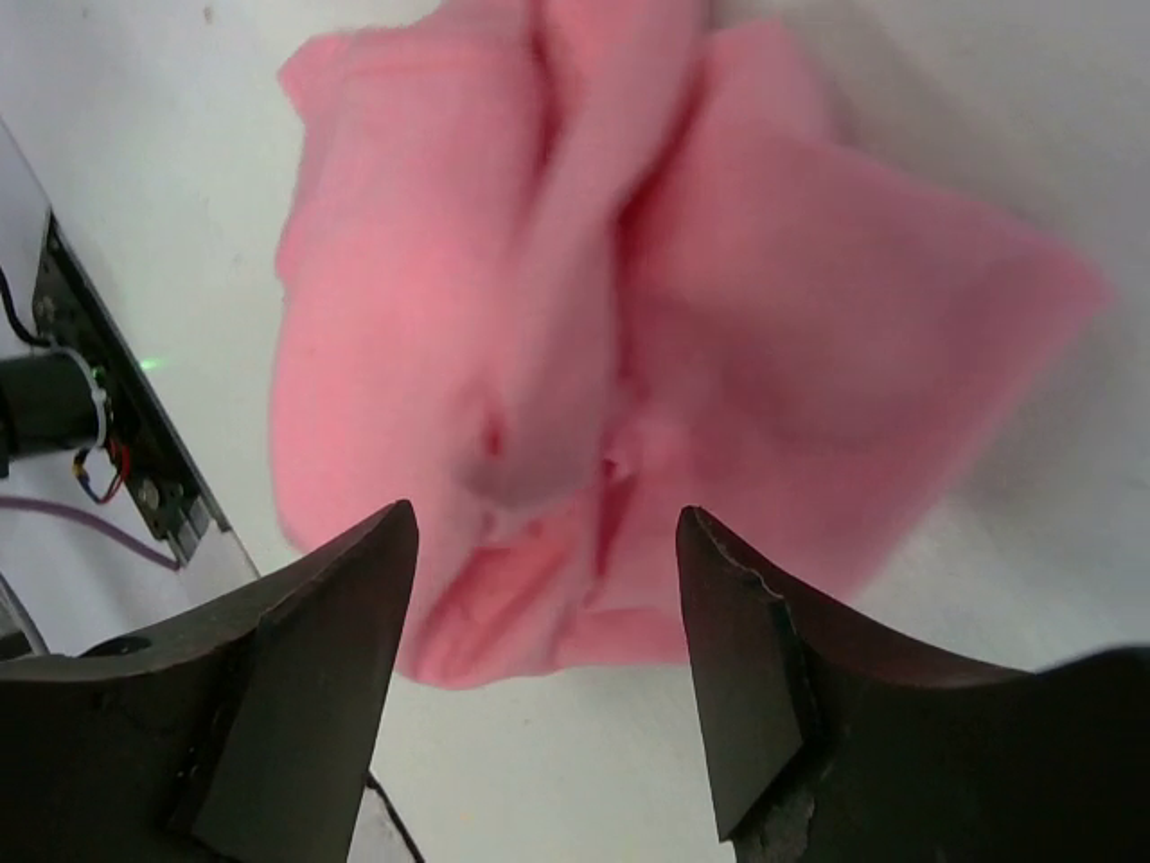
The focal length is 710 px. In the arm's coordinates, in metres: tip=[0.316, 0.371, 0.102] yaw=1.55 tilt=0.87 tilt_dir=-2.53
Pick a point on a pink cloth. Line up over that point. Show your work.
Pink cloth: pixel (604, 286)
Spot straight below the gripper: (599, 496)
Gap right in the image: about 0.005 m
Gap up in the image: about 0.049 m
Image right, in the arm's axes = (cos(yaw), sin(yaw)) = (cos(1.55), sin(1.55)) = (0.021, 1.000)
Image up, in the arm's axes = (-sin(yaw), cos(yaw)) = (-1.000, 0.021)
Move = gap right * image right + gap up * image up = 0.005 * (0.021, 1.000) + 0.049 * (-1.000, 0.021) = (-0.049, 0.006) m
Goal = tip + move = (0.316, 0.371) + (-0.049, 0.006) = (0.267, 0.377) m
Length of the move = sqrt((-0.049)^2 + 0.006^2) = 0.049 m
Already lined up (within 0.02 m)? 0.049 >= 0.02, so no
